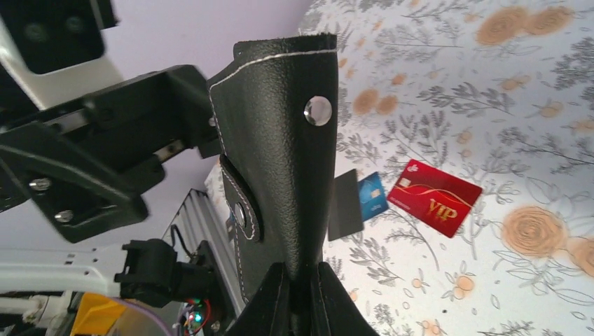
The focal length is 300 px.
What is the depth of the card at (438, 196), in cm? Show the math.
Actual span ≈ 8.0 cm
Opposite edges: (401, 174), (466, 213)
Span in the image = √((466 − 401)² + (213 − 174)²) = 76 px
Distance = focal length × actual span / span in the image = 300 × 8.0 / 76 = 31.6 cm
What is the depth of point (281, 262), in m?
0.084
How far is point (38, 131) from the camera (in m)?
0.143
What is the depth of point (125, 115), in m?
0.188
